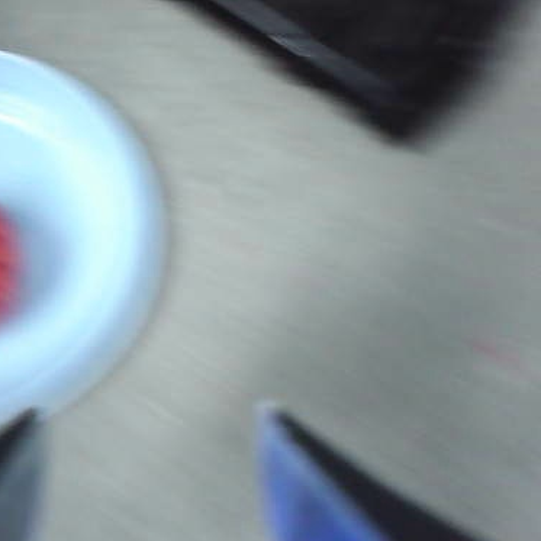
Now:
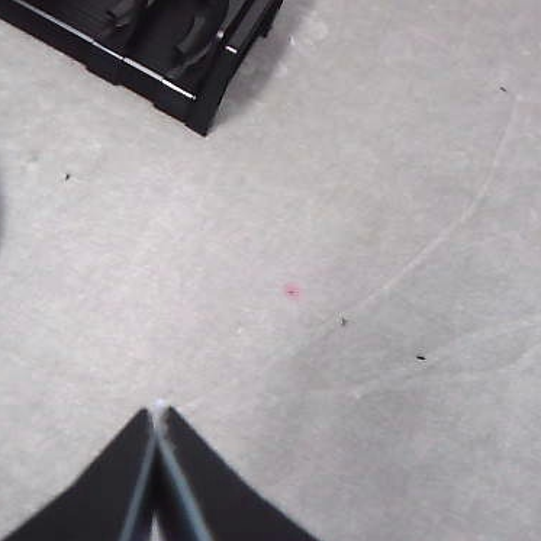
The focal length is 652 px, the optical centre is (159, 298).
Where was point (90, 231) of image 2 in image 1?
[266, 271]
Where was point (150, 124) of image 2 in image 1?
[341, 139]
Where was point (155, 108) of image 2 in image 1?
[349, 119]
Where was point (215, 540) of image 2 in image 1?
on the gripper
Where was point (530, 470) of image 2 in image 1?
out of view
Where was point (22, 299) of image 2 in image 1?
[187, 351]
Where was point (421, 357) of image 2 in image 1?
out of view
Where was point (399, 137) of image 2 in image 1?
out of view
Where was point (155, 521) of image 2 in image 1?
on the gripper
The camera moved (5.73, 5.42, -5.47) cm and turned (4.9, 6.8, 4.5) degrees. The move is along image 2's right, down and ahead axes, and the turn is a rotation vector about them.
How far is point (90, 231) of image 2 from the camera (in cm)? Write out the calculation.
Match in image 1: (266, 271)
Lens distortion: small
Without the rotation = (266, 271) rotated by (-4.9, -6.8, -4.5) degrees = (187, 322)
Shift in x = 187 - 90 = 97 px
Pixels from centre = 187 - 159 = 28 px
Depth = (focal length × move right - pixels from centre × move ahead) / shift = (652 × 5.73 - 28 × (-5.47)) / 97 = (3735.96 - (-153.16)) / 97 = 3889.12 / 97 = 40.1 cm
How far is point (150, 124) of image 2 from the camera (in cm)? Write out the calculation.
Match in image 1: (341, 139)
Lens distortion: small
Without the rotation = (341, 139) rotated by (-4.9, -6.8, -4.5) degrees = (247, 190)
Shift in x = 247 - 150 = 97 px
Pixels from centre = 247 - 159 = 88 px
Depth = (focal length × move right - pixels from centre × move ahead) / shift = (652 × 5.73 - 88 × (-5.47)) / 97 = (3735.96 - (-481.36)) / 97 = 4217.32 / 97 = 43.5 cm
